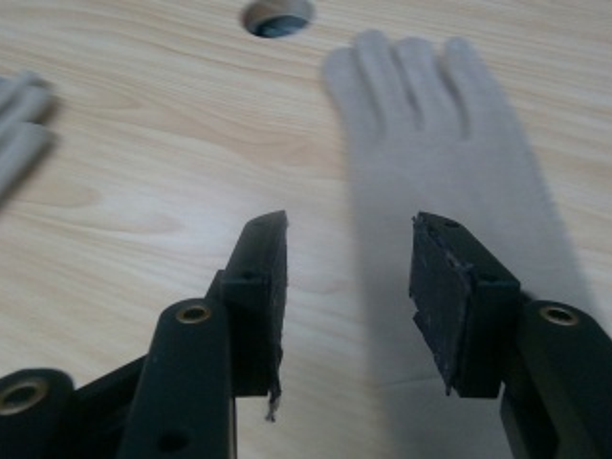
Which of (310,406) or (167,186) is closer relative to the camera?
(310,406)

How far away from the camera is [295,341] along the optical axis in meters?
0.166

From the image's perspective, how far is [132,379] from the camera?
0.066 metres

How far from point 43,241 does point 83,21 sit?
18.1 centimetres

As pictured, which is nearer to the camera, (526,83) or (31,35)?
(526,83)

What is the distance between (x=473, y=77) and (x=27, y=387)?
240 mm

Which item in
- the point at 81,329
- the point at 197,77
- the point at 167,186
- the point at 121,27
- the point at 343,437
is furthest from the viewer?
the point at 121,27

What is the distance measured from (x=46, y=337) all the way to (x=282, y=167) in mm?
130

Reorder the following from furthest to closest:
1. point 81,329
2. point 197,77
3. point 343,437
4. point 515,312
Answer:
1. point 197,77
2. point 81,329
3. point 343,437
4. point 515,312

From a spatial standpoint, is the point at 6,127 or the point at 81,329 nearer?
the point at 81,329

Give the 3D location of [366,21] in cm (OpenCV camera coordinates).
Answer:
(3.9, -13.3, 26.5)

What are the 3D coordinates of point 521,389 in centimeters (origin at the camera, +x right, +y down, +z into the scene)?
(3.5, 2.6, 6.8)

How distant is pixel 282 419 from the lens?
15.2 centimetres

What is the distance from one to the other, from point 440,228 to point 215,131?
16.6 cm

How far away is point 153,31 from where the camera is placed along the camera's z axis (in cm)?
28.0

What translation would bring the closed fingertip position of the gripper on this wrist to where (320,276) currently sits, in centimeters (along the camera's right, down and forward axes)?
(-0.3, 1.4, 6.7)

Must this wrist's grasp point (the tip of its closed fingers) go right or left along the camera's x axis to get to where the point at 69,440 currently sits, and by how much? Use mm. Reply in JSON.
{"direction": "left", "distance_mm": 40}

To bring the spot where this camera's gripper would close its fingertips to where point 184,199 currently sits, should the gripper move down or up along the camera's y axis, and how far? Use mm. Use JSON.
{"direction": "up", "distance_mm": 21}

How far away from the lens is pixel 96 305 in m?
0.182

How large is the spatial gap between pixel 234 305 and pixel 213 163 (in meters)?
0.154

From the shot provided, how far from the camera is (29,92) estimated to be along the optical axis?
0.792ft

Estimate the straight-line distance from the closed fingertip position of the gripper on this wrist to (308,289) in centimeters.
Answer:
6.7

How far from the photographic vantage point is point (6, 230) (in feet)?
0.677

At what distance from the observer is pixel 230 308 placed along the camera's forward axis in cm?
7.4

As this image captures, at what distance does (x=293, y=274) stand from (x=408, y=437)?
0.076 metres

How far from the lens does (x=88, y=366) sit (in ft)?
0.553

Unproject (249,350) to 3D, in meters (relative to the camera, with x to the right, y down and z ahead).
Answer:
(-0.010, 0.022, 0.076)
